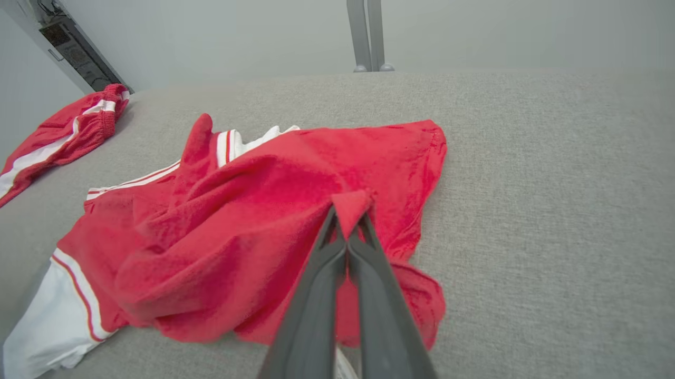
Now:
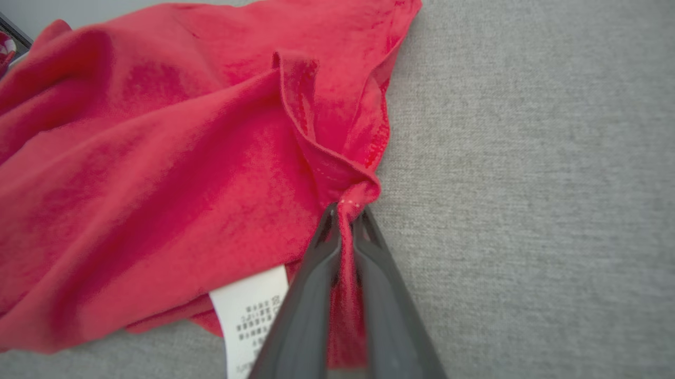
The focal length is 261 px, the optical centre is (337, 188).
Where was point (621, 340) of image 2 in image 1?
[533, 363]
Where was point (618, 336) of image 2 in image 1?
[531, 360]
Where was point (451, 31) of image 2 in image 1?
[463, 164]
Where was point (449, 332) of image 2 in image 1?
[445, 347]
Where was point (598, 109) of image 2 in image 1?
[543, 233]
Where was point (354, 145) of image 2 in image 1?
[401, 237]
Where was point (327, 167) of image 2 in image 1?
[388, 250]
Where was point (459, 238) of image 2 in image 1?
[455, 298]
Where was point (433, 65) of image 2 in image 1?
[449, 188]
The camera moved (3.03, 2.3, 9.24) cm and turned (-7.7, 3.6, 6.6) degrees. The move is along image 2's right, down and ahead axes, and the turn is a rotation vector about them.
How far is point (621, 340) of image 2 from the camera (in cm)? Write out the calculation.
Match in image 1: (533, 363)
Lens distortion: too large to triangulate
Estimated depth ≈ 6.9 cm
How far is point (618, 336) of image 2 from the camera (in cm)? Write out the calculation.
Match in image 1: (531, 360)
Lens distortion: too large to triangulate
Estimated depth ≈ 7.0 cm
